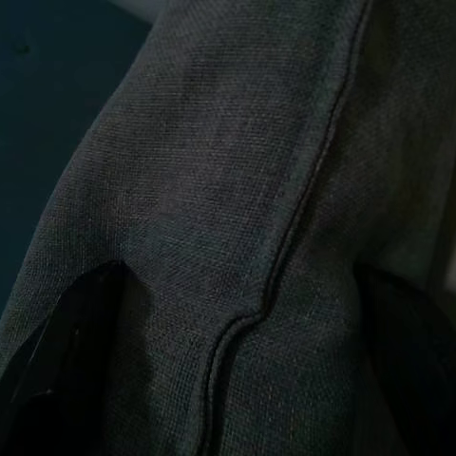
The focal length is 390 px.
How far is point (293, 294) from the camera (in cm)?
8.4
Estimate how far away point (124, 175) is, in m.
0.108
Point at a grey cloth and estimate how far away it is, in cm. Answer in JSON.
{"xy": [270, 147], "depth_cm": 8.8}
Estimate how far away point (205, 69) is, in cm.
9.8
